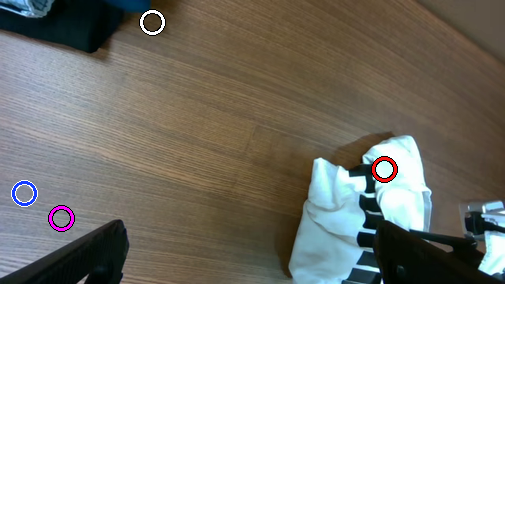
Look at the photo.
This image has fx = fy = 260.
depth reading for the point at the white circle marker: 0.29 meters
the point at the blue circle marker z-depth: 0.26 meters
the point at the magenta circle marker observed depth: 0.27 meters
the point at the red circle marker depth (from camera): 0.35 meters
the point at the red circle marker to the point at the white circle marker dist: 0.35 meters
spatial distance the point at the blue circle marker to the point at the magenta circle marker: 0.04 meters
